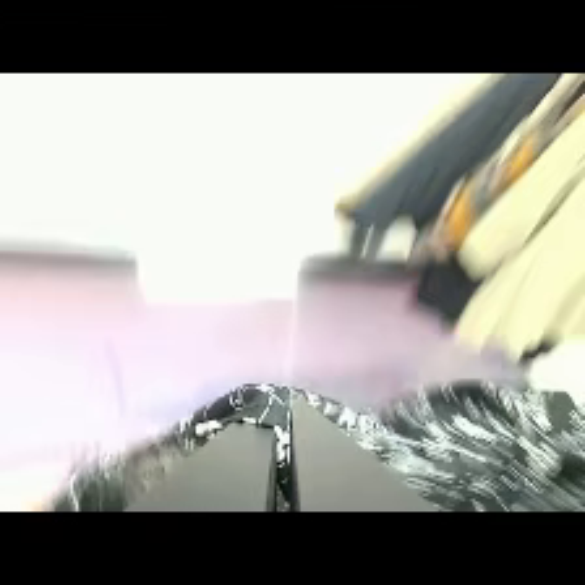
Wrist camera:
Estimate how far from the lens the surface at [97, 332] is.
It's roughly 844 millimeters from the lens.
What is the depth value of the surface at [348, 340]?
The surface at [348, 340] sits about 1044 millimeters away.
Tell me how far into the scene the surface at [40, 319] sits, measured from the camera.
Around 817 millimeters.
